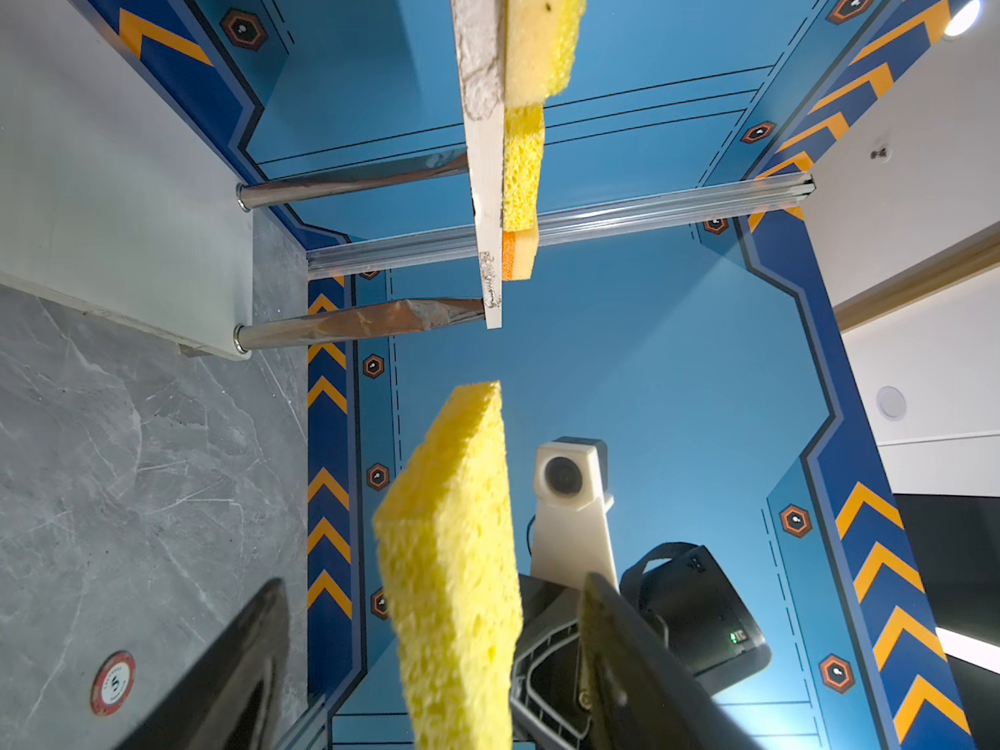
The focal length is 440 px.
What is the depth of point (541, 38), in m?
0.126
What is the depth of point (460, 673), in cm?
10.1
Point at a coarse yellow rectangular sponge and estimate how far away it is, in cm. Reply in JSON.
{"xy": [532, 16], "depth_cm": 12.0}
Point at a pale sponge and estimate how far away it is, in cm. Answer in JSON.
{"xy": [458, 623], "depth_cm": 10.2}
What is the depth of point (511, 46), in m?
0.129
